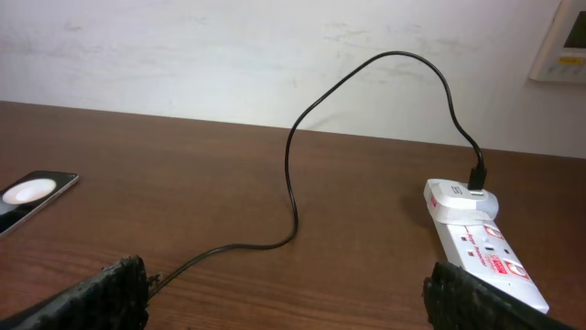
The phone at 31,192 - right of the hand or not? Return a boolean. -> False
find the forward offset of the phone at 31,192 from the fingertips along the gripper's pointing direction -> Looks like 0.26 m.
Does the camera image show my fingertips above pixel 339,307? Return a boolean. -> True.
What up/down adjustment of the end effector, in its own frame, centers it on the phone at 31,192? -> The gripper should go 0.12 m down.
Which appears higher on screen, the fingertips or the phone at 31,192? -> The phone at 31,192 is higher in the picture.
